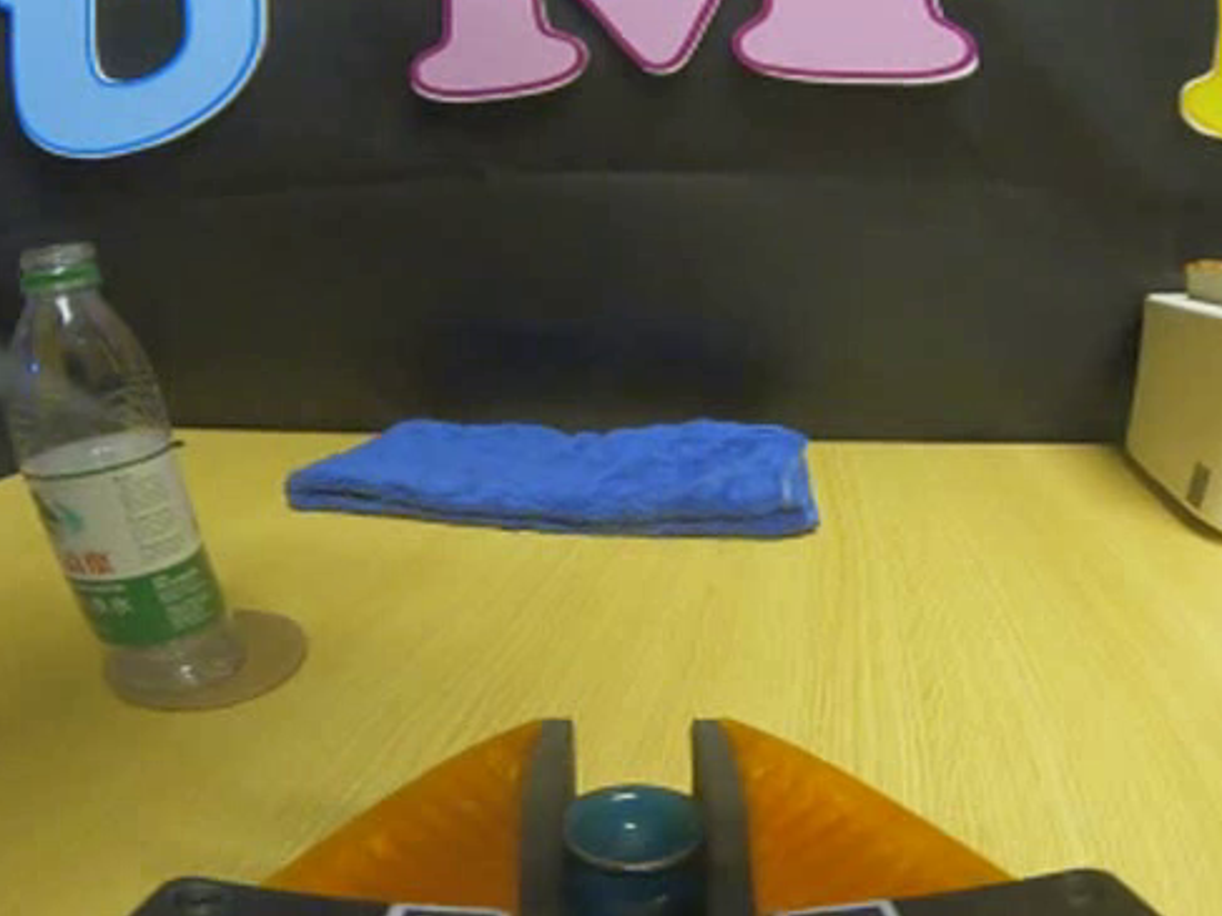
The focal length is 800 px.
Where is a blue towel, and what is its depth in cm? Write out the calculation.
Pixel: (706, 478)
Edges: (294, 472), (806, 480)
Span in the image = sqrt((806 - 294)^2 + (480 - 472)^2) = 512 px
Real span ≈ 33.8 cm
Depth = focal length * real span / span in the image = 800 * 33.8 / 512 = 52.8 cm
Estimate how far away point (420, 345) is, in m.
0.611
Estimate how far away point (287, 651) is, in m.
0.328
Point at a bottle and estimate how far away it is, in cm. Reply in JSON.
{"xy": [91, 435], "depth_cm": 24.2}
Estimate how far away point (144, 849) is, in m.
0.193
